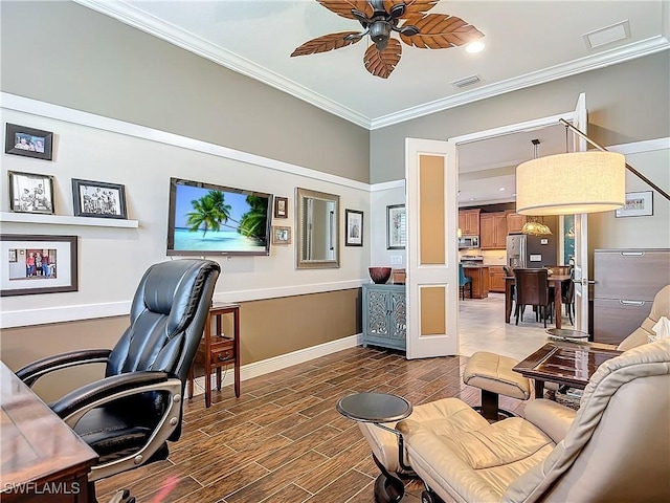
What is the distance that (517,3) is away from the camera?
9.14 feet

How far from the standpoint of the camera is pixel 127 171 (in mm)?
2801

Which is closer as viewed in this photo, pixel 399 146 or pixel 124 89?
pixel 124 89

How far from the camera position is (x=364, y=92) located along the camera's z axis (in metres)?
4.30

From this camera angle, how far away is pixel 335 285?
4668mm

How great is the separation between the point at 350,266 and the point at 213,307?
2239mm

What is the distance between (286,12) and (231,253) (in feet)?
6.62

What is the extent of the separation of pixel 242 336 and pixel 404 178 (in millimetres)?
2861

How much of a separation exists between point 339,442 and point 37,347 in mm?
2028

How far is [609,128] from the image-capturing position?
141 inches

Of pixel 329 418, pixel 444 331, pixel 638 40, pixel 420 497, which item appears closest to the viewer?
pixel 420 497

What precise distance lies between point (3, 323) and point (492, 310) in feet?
26.8

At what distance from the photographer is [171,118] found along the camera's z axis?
3.08 metres

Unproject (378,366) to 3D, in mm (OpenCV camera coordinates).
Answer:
(473, 1247, 4047)

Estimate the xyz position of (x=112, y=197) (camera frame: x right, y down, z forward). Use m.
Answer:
(-1.61, -0.39, 2.69)

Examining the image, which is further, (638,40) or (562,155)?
(638,40)

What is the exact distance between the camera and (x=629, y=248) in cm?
325

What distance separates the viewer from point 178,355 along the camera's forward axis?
1.57 metres

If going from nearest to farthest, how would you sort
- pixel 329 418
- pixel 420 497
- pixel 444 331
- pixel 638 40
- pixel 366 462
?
pixel 420 497 → pixel 366 462 → pixel 329 418 → pixel 638 40 → pixel 444 331

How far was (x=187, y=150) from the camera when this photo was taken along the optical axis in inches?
126

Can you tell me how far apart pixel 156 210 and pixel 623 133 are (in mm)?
4269

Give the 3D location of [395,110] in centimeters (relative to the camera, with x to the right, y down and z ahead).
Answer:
(78, -183, 483)

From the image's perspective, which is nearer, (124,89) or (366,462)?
(366,462)
